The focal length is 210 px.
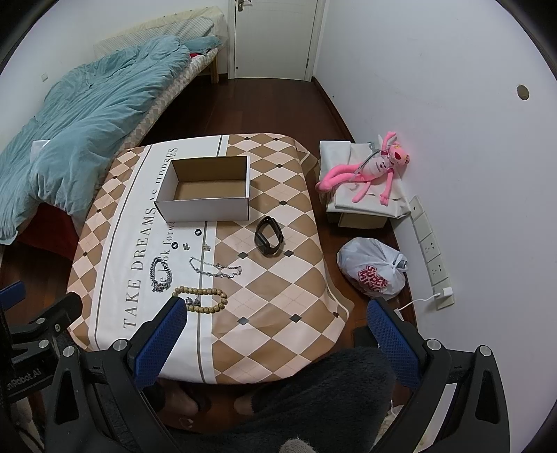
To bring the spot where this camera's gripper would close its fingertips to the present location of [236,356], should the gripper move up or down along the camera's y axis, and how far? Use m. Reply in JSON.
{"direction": "down", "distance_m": 0.152}

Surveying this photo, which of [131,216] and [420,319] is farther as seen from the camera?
[420,319]

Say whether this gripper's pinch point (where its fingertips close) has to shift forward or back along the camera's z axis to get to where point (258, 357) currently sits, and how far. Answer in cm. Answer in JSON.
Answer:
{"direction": "forward", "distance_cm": 17.1}

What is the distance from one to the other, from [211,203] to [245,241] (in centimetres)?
9.5

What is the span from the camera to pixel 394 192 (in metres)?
0.810

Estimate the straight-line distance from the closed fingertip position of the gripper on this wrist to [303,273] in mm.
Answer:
243

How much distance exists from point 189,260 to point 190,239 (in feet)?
0.145

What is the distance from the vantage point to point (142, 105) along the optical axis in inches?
22.88

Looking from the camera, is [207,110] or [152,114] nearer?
[152,114]

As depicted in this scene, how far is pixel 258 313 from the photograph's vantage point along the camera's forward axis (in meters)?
0.329

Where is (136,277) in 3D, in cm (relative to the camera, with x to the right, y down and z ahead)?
(-26.6, 7.7, 34.2)

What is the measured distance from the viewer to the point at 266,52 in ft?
5.352

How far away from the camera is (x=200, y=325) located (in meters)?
0.315

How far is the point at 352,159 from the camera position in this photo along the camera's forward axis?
36.84 inches

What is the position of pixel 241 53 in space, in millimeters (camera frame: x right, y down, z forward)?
(-370, -1921, 1617)

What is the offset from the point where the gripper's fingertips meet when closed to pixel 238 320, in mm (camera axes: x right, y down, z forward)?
(-63, 97, 194)

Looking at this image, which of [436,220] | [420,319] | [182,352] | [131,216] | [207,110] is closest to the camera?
[182,352]

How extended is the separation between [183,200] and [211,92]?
192.9cm

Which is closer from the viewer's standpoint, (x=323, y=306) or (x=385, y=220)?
(x=323, y=306)

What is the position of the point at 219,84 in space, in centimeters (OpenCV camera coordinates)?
(-60.4, -159.9, 178.3)

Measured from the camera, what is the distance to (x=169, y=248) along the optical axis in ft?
1.245

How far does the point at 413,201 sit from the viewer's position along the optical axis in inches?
28.64

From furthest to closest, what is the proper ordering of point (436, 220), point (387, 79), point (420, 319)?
point (387, 79) → point (420, 319) → point (436, 220)

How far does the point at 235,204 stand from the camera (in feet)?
1.233

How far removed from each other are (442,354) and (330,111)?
1.943m

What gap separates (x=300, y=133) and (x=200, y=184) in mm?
1134

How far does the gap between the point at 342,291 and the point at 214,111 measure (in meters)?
1.570
